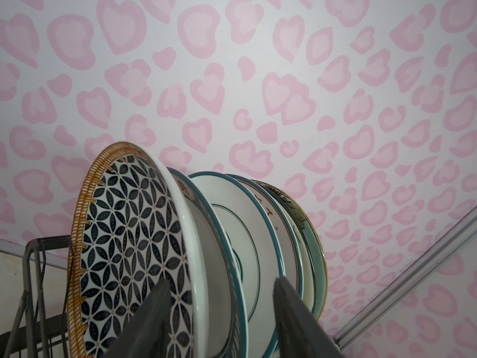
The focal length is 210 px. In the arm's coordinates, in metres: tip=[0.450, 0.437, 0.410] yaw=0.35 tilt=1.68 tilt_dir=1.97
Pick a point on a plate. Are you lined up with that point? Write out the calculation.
Plate: at (134, 240)
Where the gripper would land if lowered vertically: (214, 300)
Gap right in the image ≈ -0.050 m
Gap up in the image ≈ 0.082 m
Image right, in the arm's axes = (cos(yaw), sin(yaw)) = (cos(0.35), sin(0.35)) = (0.939, 0.343)
Image up, in the arm's axes = (-sin(yaw), cos(yaw)) = (-0.343, 0.939)
Move = gap right × image right + gap up × image up = -0.050 × (0.939, 0.343) + 0.082 × (-0.343, 0.939) = (-0.075, 0.060) m
New position = tip + move = (0.450, 0.437) + (-0.075, 0.060) = (0.375, 0.497) m
Distance to move = √((-0.075)² + 0.060²) = 0.096 m
Lined up (within 0.02 m)? 0.096 ≥ 0.02, so no
